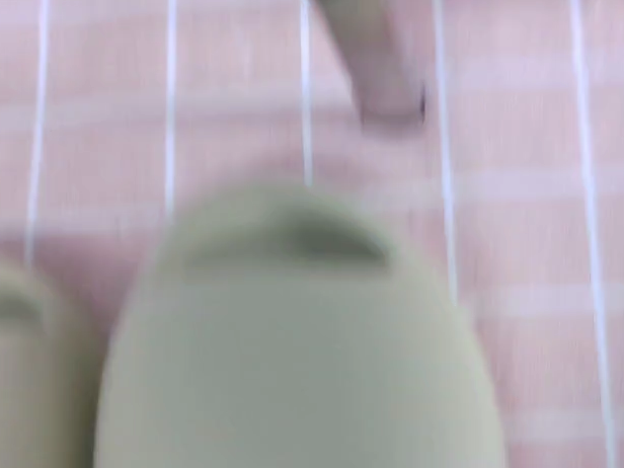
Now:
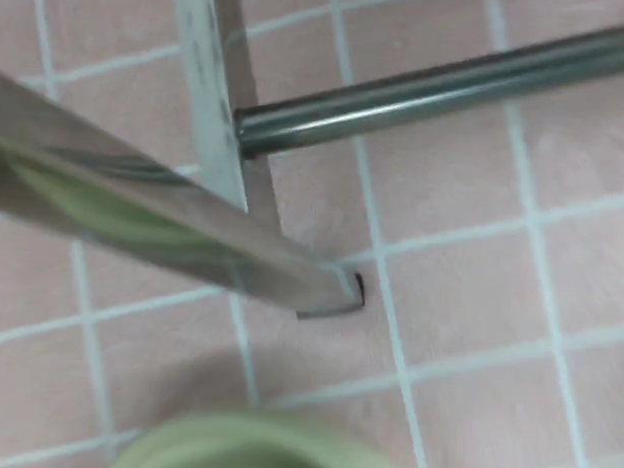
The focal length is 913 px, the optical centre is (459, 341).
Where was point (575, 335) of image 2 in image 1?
[608, 175]
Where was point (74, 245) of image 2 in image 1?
[169, 38]
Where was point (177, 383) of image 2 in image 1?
[241, 172]
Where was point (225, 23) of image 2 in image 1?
out of view
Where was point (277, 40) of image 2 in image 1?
out of view
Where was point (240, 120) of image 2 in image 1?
out of view
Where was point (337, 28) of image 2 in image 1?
out of view
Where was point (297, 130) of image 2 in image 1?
out of view
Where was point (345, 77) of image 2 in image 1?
out of view
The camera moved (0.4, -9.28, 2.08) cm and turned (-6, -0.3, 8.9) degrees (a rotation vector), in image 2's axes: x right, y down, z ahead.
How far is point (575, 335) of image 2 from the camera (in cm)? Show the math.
Match in image 1: (608, 175)
Lens distortion: small
Without the rotation = (608, 175) rotated by (6, 0.3, -8.9) degrees = (581, 52)
Disparity in y = 52 - 335 = -283 px
Pixels from centre = 52 - 341 = -289 px
Depth = (focal length · move down - pixels from centre · move ahead) / disparity = (913 · (-9.28) - (-289) · 2.08) / (-283) = (-8472.64 - (-601.12)) / (-283) = -7871.52 / (-283) = 27.8 cm
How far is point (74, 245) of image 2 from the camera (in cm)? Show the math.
Match in image 1: (169, 38)
Lens distortion: small
Without the rotation = (169, 38) rotated by (6, 0.3, -8.9) degrees = (111, -20)
Disparity in y = -20 - 245 = -265 px
Pixels from centre = -20 - 341 = -361 px
Depth = (focal length · move down - pixels from centre · move ahead) / disparity = (913 · (-9.28) - (-361) · 2.08) / (-265) = (-8472.64 - (-750.88)) / (-265) = -7721.76 / (-265) = 29.1 cm
